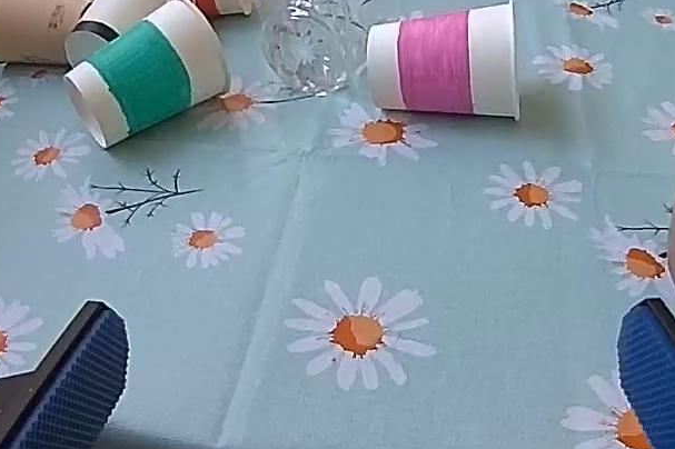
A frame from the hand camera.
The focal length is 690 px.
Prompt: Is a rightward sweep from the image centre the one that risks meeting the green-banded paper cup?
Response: no

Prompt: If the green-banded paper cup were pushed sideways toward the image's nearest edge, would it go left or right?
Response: left

